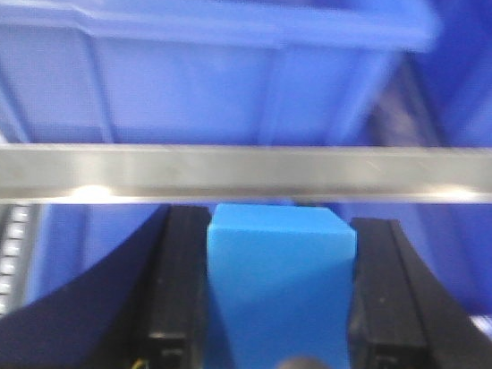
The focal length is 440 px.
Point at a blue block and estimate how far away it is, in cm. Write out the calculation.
Location: (280, 298)
Opposite edges: (280, 360), (282, 206)
Span in pixels = √((282 - 280)² + (360 - 206)²) = 154 px
True span ≈ 3.8 cm
Distance = focal length · true span / span in pixels = 440 · 3.8 / 154 = 10.9 cm
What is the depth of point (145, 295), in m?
0.082
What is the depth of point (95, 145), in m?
0.400
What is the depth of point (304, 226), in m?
0.104
